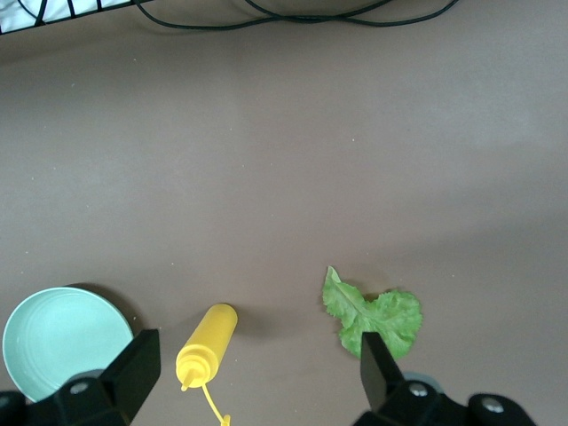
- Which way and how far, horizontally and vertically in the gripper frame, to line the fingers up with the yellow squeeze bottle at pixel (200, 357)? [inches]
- 3.2 in left, 4.7 in down
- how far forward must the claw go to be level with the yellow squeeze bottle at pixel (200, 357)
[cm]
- 19.9 cm
